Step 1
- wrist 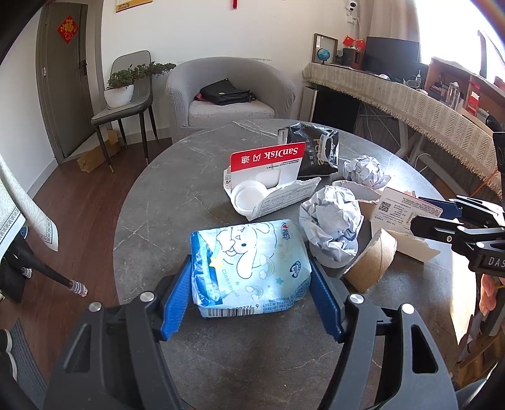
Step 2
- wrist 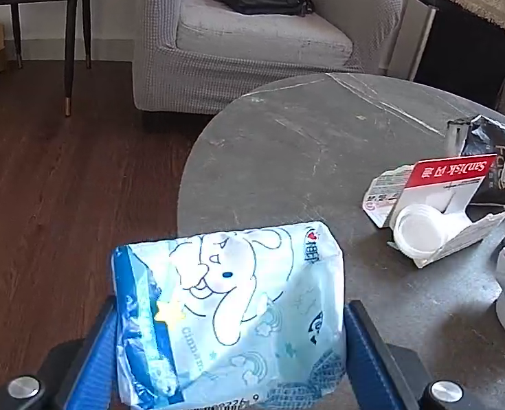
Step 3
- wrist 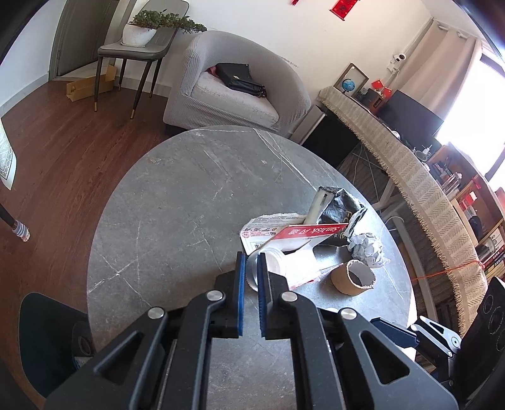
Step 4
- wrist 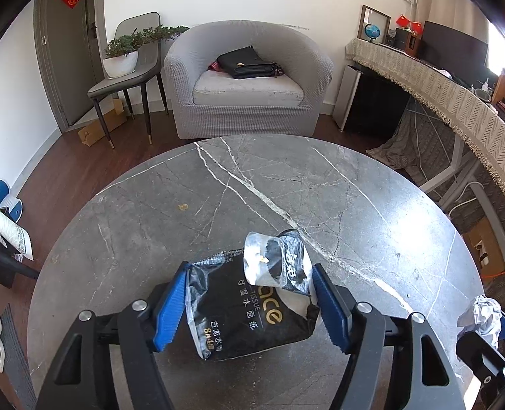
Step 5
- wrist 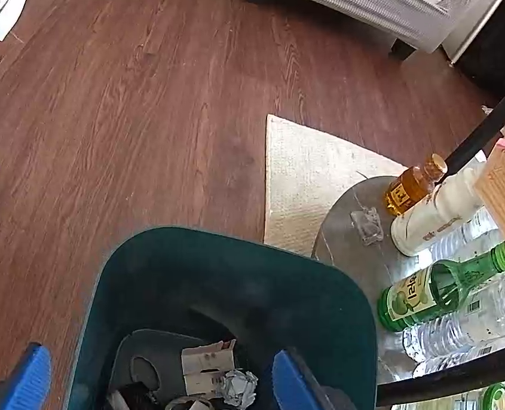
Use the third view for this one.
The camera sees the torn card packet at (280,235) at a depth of 122 millimetres.
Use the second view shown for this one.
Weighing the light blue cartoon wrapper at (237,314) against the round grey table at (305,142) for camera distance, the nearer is the light blue cartoon wrapper.
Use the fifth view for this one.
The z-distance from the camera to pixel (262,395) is 428 millimetres.
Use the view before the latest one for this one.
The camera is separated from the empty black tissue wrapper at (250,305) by 92 millimetres.
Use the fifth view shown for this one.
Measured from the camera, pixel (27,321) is 418 millimetres away.
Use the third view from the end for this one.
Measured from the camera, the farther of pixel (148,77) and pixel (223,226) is pixel (148,77).
